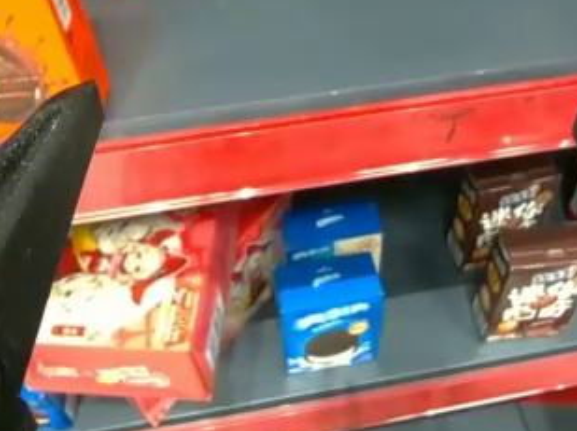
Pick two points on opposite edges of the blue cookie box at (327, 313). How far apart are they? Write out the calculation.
Actual size ≈ 9.1 cm
Edge pixels: (281, 320), (381, 305)
Size in the image = √((381 - 281)² + (320 - 305)²) = 101 px
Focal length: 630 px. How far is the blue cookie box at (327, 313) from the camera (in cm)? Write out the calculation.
Depth = focal length × actual size / size in the image = 630 × 9.1 / 101 = 56.8 cm
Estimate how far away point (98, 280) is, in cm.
46.3
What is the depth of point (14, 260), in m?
0.091
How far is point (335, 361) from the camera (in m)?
0.635
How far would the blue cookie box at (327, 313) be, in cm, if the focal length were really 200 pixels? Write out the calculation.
Depth = focal length × actual size / size in the image = 200 × 9.1 / 101 = 18.0 cm
